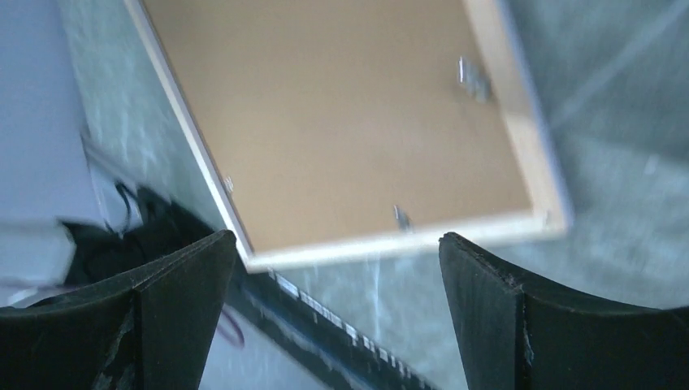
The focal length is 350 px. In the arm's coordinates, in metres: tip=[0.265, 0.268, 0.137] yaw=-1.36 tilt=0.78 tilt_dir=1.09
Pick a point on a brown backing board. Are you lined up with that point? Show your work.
Brown backing board: at (345, 129)
Where the gripper would land if lowered vertically: (453, 164)
Error right in the picture ~ -0.090 m
Error up in the picture ~ 0.012 m
Picture right, in the arm's axes = (cos(yaw), sin(yaw)) = (cos(-1.36), sin(-1.36)) = (0.209, -0.978)
Picture up, in the arm's axes = (-sin(yaw), cos(yaw)) = (0.978, 0.209)
Move = error right * picture right + error up * picture up = -0.090 * (0.209, -0.978) + 0.012 * (0.978, 0.209) = (-0.007, 0.091) m
Target = tip + move = (0.265, 0.268) + (-0.007, 0.091) = (0.258, 0.359) m
Length of the move = sqrt((-0.007)**2 + 0.091**2) = 0.091 m
Lined up (within 0.02 m)? 0.091 >= 0.02, so no
